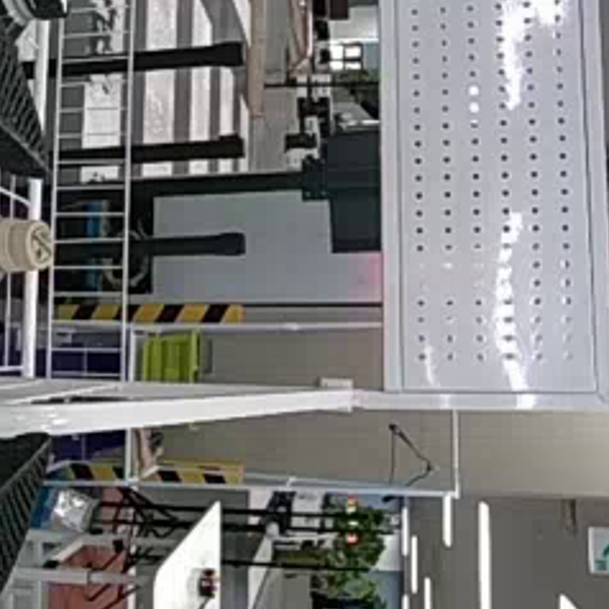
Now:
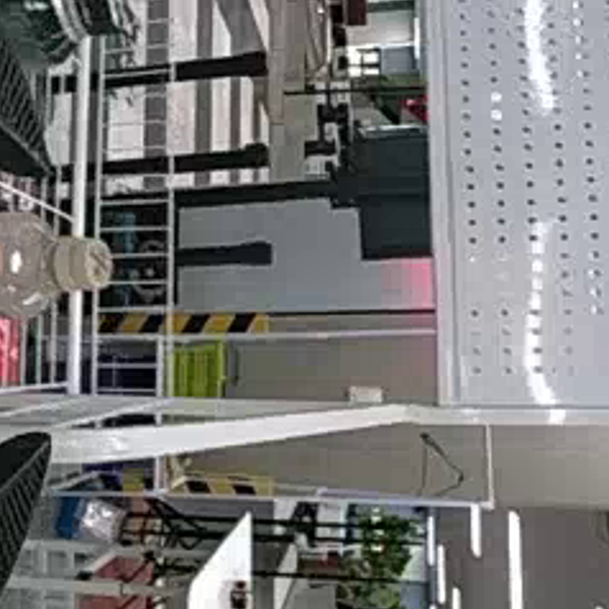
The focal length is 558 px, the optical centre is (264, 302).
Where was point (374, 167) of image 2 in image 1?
[347, 161]
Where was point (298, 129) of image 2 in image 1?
[278, 121]
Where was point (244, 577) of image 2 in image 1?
[212, 565]
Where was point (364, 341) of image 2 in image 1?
[337, 333]
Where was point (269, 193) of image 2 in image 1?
[241, 184]
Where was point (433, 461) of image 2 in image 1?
[401, 451]
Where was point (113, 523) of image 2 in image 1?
[85, 512]
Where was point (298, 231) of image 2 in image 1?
[270, 222]
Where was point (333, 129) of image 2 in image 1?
[314, 122]
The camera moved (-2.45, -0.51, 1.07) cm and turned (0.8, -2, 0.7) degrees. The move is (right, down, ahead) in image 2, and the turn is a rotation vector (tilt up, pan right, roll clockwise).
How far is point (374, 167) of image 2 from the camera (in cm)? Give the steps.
In image 1: (347, 161)
Lens distortion: small
Corrected for the turn = (347, 161) rotated by (-0.8, 2, -0.7) degrees = (365, 167)
Parallax in x = 365 - 374 = -9 px, too small to triangulate
Estimated depth ≈ 144.2 cm
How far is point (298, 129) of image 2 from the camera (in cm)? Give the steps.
In image 1: (278, 121)
Lens distortion: small
Corrected for the turn = (278, 121) rotated by (-0.8, 2, -0.7) degrees = (295, 129)
Parallax in x = 295 - 298 = -3 px, too small to triangulate
Estimated depth ≈ 733.1 cm
